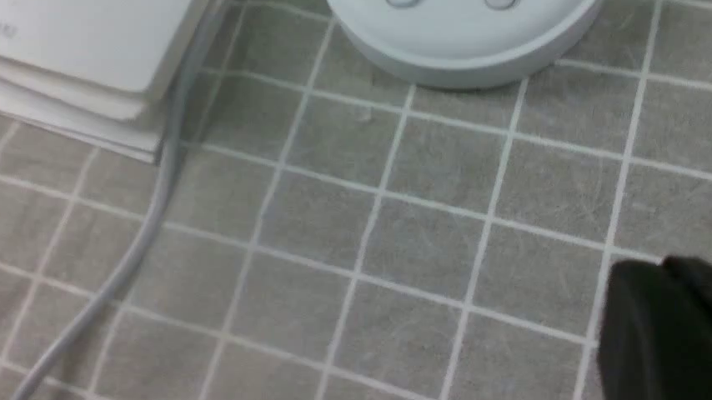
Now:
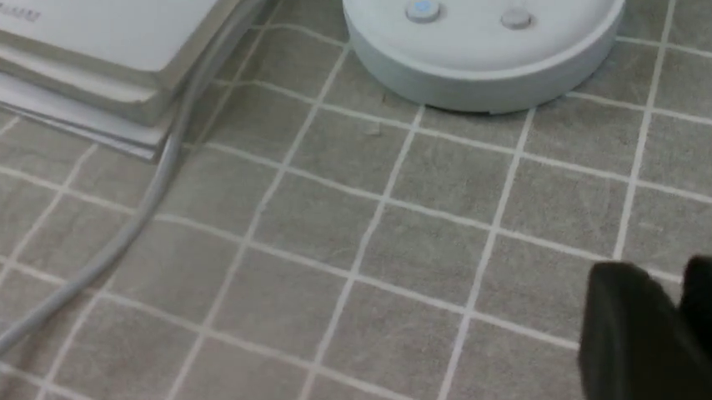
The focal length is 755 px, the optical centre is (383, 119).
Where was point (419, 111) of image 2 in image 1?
[410, 91]
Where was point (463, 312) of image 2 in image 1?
[462, 306]
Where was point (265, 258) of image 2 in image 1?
[272, 262]
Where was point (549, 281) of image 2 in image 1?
[543, 270]
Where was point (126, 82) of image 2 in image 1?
[114, 95]
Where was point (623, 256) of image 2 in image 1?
[615, 240]
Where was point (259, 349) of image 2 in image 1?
[275, 353]
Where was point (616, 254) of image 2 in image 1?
[609, 239]
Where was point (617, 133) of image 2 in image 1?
[611, 105]
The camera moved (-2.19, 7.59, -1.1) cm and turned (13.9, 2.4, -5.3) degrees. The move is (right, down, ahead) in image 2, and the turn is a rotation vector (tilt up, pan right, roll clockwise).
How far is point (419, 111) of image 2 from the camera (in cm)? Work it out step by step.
Match in image 1: (410, 91)
Lens distortion: small
Without the rotation = (410, 91) rotated by (-13.9, -2.4, 5.3) degrees = (372, 277)
Disparity in y = 277 - 111 = 166 px
Pixels from centre = 277 - 119 = 158 px
Depth = (focal length * move down - pixels from centre * move ahead) / disparity = (755 * 7.59 - 158 * (-1.1)) / 166 = (5730.45 - (-173.8)) / 166 = 5904.25 / 166 = 35.6 cm
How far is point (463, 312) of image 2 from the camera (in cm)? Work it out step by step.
Match in image 1: (462, 306)
Lens distortion: small
Without the rotation = (462, 306) rotated by (-13.9, -2.4, 5.3) degrees = (408, 522)
Disparity in y = 522 - 312 = 210 px
Pixels from centre = 522 - 119 = 403 px
Depth = (focal length * move down - pixels from centre * move ahead) / disparity = (755 * 7.59 - 403 * (-1.1)) / 210 = (5730.45 - (-443.3)) / 210 = 6173.75 / 210 = 29.4 cm
